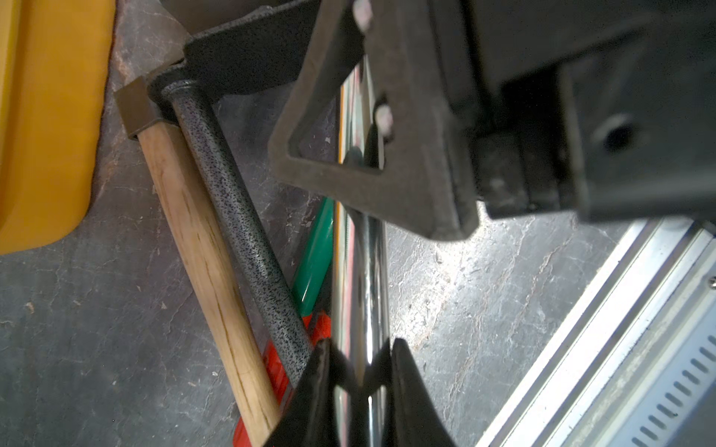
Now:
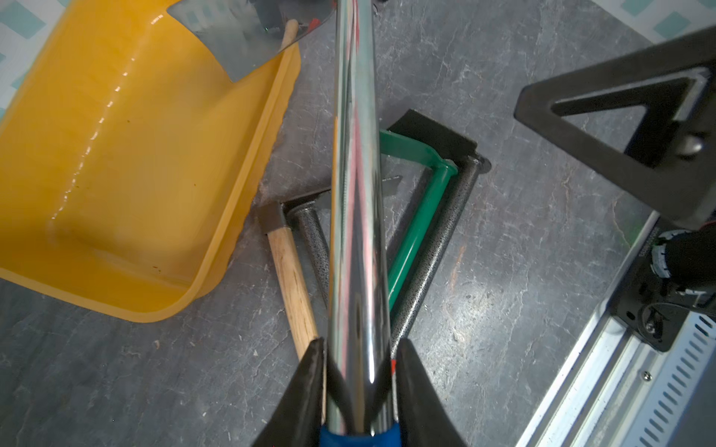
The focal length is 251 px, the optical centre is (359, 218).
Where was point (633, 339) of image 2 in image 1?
[702, 234]
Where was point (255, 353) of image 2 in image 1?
[163, 306]
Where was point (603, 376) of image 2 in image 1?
[650, 288]
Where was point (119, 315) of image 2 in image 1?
out of view
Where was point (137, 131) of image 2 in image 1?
out of view
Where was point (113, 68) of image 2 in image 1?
out of view
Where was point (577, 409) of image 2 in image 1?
[607, 333]
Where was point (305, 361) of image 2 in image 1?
on the gripper
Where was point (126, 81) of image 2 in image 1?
out of view
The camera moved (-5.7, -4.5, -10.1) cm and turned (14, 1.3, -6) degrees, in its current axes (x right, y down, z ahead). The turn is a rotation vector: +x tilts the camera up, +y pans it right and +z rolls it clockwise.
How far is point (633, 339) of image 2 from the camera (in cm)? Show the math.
Match in image 1: (702, 234)
Lens distortion: small
With the camera's turn undone = (702, 234) rotated by (-14, -1.3, 6) degrees = (701, 334)
Parallax in x = 701 − 633 = 68 px
Pixels from centre = 701 − 359 = 342 px
Depth = (focal length × move right − pixels from centre × move ahead) ÷ parallax = (251 × (-5.7) − 342 × (-10.1)) ÷ 68 = (-1430.7 − (-3454.2)) ÷ 68 = 2023.5 ÷ 68 = 29.8 cm
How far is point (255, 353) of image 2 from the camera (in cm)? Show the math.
Match in image 1: (163, 306)
Lens distortion: small, but non-square pixels can throw off triangulation
Estimated depth ≈ 28.3 cm
